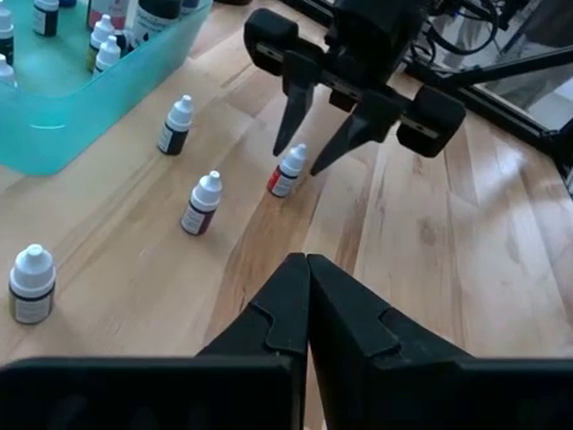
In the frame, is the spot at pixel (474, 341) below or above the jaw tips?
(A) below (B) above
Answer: (A) below
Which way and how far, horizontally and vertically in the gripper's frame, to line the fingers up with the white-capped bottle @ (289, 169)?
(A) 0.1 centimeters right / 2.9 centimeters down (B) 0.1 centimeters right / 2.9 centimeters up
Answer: (A) 0.1 centimeters right / 2.9 centimeters down
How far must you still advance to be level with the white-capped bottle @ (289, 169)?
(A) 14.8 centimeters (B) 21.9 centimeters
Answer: (B) 21.9 centimeters
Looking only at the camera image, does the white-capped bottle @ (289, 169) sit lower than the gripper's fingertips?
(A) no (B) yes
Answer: (A) no
